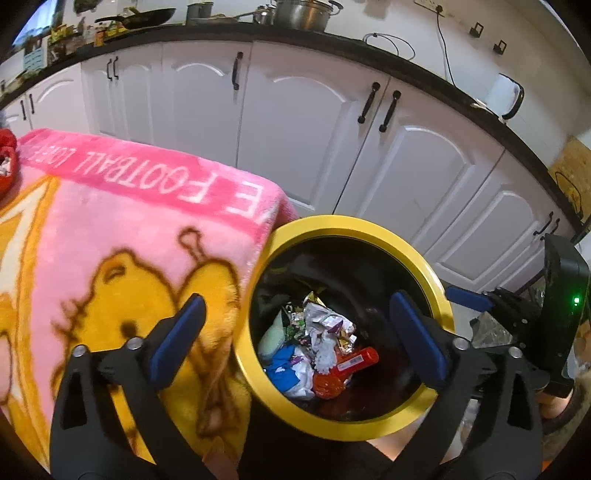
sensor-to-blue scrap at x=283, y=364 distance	13 inches
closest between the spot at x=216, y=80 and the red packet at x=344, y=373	the red packet at x=344, y=373
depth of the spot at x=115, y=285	5 inches
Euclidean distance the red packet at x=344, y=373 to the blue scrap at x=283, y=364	4 inches
